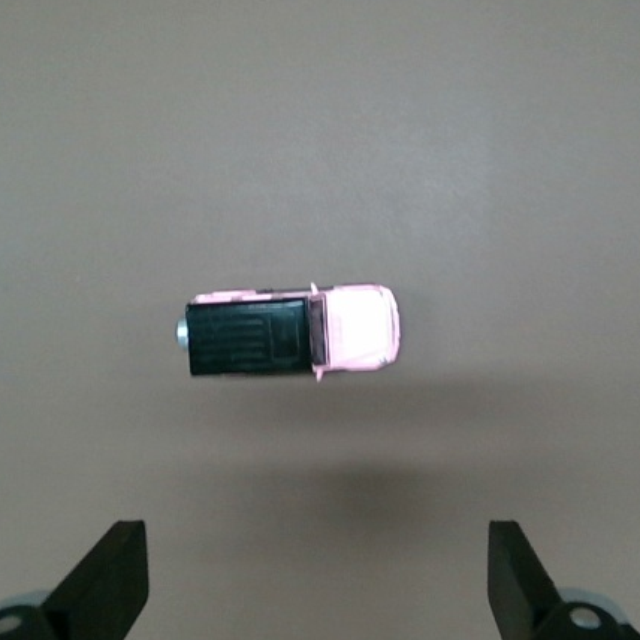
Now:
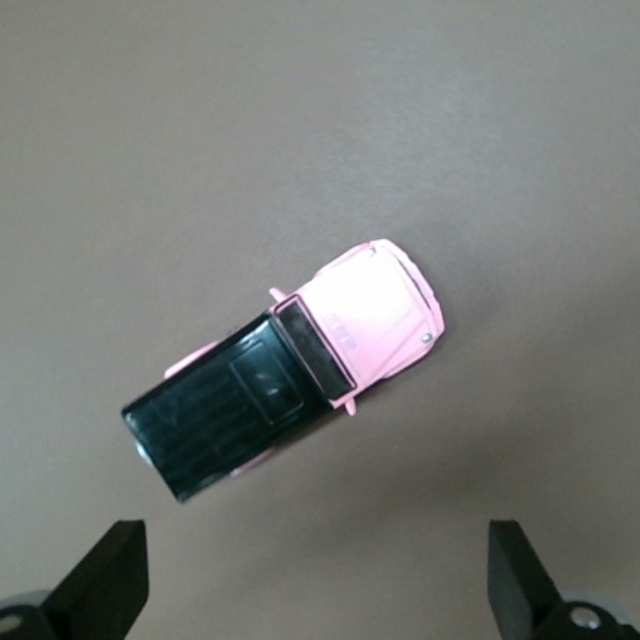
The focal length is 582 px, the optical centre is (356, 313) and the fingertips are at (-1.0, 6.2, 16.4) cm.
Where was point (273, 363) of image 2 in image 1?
[293, 327]
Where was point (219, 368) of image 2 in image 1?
[260, 313]
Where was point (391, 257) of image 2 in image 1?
[387, 303]
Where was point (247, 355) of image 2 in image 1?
[282, 314]
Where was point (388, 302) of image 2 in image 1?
[372, 327]
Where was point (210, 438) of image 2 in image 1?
[231, 350]
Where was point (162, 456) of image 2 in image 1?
[197, 344]
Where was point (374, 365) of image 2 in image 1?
[344, 358]
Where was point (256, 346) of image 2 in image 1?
[290, 313]
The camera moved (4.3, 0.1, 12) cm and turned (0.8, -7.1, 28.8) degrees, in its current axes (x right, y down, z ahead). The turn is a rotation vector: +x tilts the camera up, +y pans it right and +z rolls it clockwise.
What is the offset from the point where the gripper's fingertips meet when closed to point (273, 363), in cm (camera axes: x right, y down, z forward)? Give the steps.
Same point in image 1: (293, 327)
Lens distortion: small
With the camera's turn undone = (293, 327) rotated by (-0.8, 7.1, -28.8) degrees = (379, 346)
Parallax in x = 379 − 273 = 106 px
Pixels from centre = 379 − 356 = 23 px
Depth = (focal length × move right − pixels from centre × move ahead) / parallax = (582 × 4.3 − 23 × 12) / 106 = (2502.6 − 276) / 106 = 2226.6 / 106 = 21.0 cm
Right of the camera = (x − centre x) × depth / focal length = (273 − 356) × 21.0 / 582 = -3.0 cm
Down from the camera = (y − centre y) × depth / focal length = (363 − 313) × 21.0 / 582 = 1.8 cm
From the fingertips = (right, down, depth) − fingertips = (-3.0, 1.8, 21.0) − (-1.0, 6.2, 16.4) = (-2.0, -4.4, 4.6) cm
Between the fingers? no
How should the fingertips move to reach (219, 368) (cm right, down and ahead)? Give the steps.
Same point in image 1: (260, 313)
Lens distortion: small
With the camera's turn undone = (260, 313) rotated by (-0.8, 7.1, -28.8) degrees = (344, 349)
Parallax in x = 344 − 219 = 125 px
Pixels from centre = 344 − 356 = -12 px
Depth = (focal length × move right − pixels from centre × move ahead) / parallax = (582 × 4.3 − (-12) × 12) / 125 = (2502.6 − (-144)) / 125 = 2646.6 / 125 = 21.2 cm
Right of the camera = (x − centre x) × depth / focal length = (219 − 356) × 21.2 / 582 = -5.0 cm
Down from the camera = (y − centre y) × depth / focal length = (368 − 313) × 21.2 / 582 = 2.0 cm
From the fingertips = (right, down, depth) − fingertips = (-5.0, 2.0, 21.2) − (-1.0, 6.2, 16.4) = (-4.0, -4.2, 4.8) cm
Between the fingers? no
